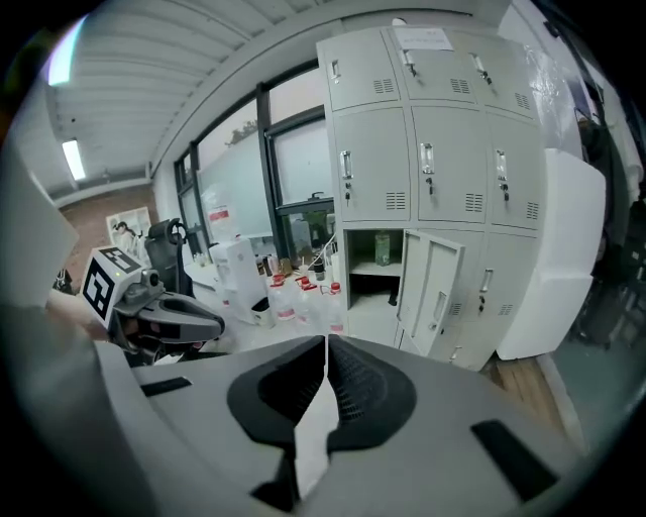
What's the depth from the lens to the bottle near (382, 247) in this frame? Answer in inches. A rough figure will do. 29 in
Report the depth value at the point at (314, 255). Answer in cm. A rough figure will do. 175 cm
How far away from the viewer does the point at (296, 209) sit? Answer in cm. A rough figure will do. 155 cm
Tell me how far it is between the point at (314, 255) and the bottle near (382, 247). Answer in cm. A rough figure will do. 109 cm
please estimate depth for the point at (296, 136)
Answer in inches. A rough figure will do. 51 in
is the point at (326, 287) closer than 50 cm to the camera no
